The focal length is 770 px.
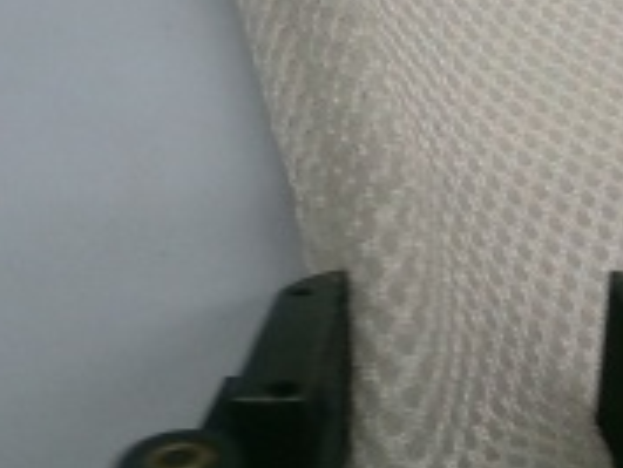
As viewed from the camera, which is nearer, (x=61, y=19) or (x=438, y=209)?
(x=438, y=209)

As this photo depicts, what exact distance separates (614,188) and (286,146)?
0.171 ft

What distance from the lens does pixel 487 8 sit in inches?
5.37

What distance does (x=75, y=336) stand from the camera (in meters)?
0.116

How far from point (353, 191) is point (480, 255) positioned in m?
0.023

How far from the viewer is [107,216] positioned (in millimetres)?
125

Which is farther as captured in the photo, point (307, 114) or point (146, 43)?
point (146, 43)

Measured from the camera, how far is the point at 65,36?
14.1 cm

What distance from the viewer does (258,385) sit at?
7.2cm

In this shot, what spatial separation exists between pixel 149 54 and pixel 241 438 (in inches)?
3.50

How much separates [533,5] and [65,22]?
83 mm

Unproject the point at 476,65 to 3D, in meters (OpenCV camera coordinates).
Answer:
(0.028, -0.029, 0.130)

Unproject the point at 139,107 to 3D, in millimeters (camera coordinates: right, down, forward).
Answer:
(-28, -21, 135)

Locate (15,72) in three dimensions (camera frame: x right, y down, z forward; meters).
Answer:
(-0.049, -0.027, 0.137)

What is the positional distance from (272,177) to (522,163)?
41mm

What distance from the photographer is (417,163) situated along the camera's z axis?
0.372 ft

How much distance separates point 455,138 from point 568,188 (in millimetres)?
19

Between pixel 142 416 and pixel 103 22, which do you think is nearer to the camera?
pixel 142 416

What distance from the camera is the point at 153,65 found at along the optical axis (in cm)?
13.9

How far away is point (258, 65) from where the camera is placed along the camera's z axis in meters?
0.129

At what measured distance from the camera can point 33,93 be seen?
0.135 m
